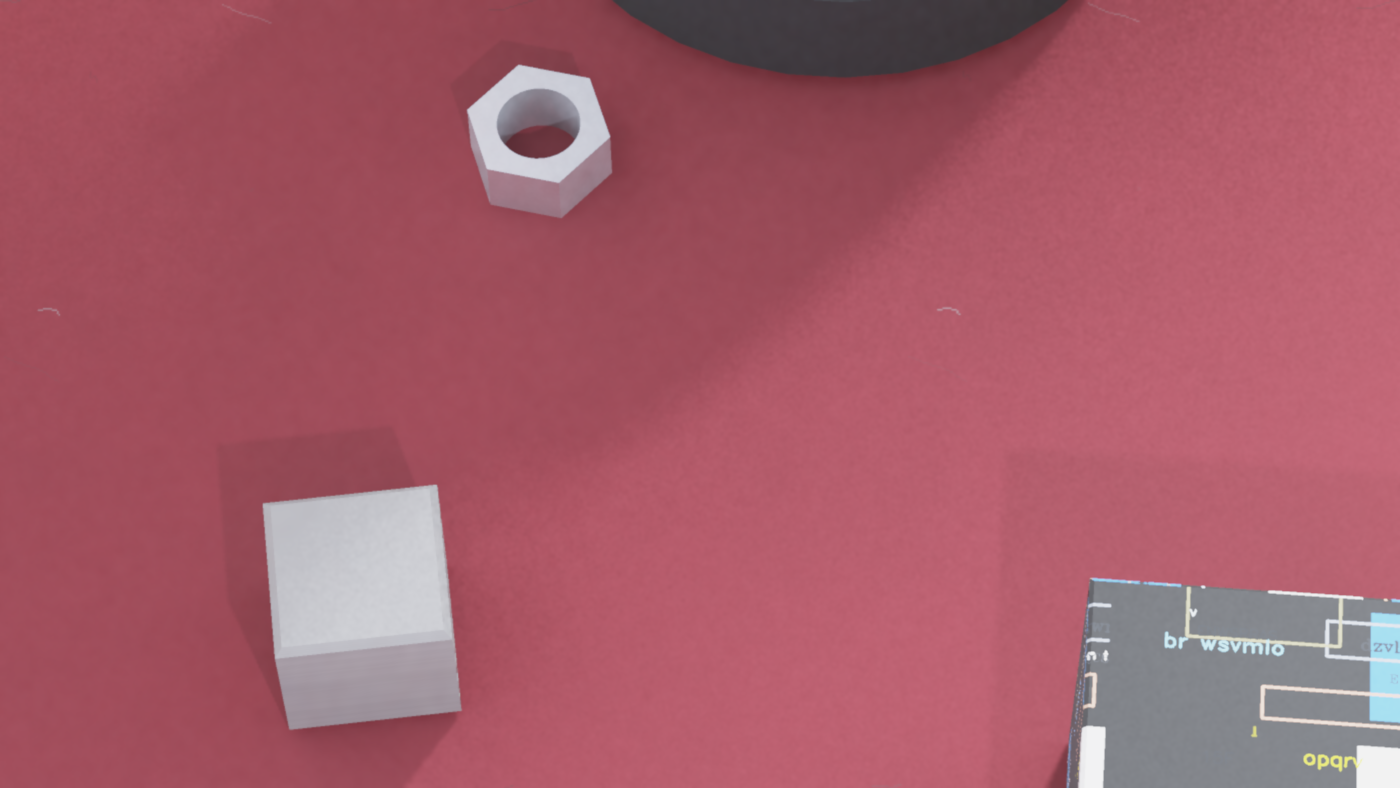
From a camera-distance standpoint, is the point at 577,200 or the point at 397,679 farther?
the point at 577,200

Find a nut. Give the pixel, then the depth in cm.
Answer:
(538,107), 94.1 cm

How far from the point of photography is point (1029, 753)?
87.5 centimetres

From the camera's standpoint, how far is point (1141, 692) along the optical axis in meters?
0.807

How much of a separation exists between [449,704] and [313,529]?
0.143 ft

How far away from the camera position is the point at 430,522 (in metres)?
0.864

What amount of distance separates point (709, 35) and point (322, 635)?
166 mm

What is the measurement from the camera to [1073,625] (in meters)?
0.888

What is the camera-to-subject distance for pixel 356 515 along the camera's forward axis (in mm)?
865

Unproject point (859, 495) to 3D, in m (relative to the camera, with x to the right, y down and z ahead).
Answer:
(0.031, 0.020, 0.903)

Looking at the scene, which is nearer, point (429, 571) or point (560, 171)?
point (429, 571)

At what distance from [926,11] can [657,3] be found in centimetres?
5.6

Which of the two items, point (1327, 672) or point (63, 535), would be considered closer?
point (1327, 672)

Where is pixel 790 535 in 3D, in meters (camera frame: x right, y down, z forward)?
(0.018, 0.027, 0.899)

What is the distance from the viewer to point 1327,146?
942 millimetres

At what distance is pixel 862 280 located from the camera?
927 mm

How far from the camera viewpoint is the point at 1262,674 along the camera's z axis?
808 mm

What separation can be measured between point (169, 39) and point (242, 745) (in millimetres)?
164
